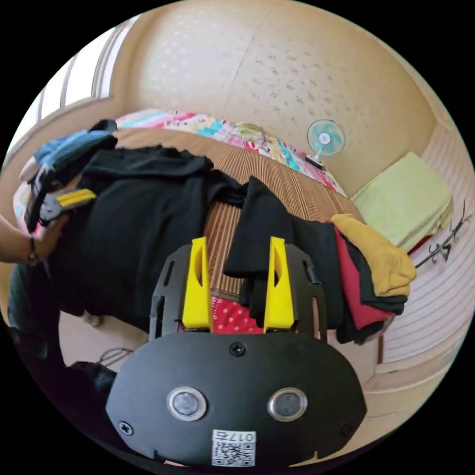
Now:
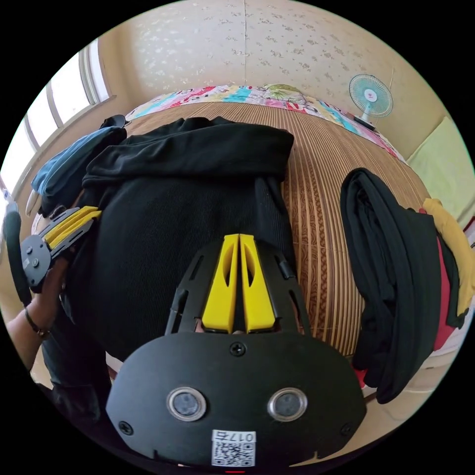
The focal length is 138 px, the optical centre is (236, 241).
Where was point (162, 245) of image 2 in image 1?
[135, 218]
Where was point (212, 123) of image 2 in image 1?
[180, 155]
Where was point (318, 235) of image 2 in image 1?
[219, 225]
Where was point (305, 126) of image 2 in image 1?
[247, 163]
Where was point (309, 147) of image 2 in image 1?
[239, 179]
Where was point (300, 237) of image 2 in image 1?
[208, 225]
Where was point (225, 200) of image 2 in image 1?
[172, 202]
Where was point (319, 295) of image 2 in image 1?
[212, 252]
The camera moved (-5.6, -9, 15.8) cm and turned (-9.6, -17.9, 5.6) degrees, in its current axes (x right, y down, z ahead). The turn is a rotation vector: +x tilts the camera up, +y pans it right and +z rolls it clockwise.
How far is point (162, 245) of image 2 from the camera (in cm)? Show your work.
In image 1: (135, 218)
Lens distortion: too large to triangulate
Depth ≈ 15.7 cm
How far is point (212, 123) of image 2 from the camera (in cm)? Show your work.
In image 1: (180, 155)
Lens distortion: too large to triangulate
Depth ≈ 29.2 cm
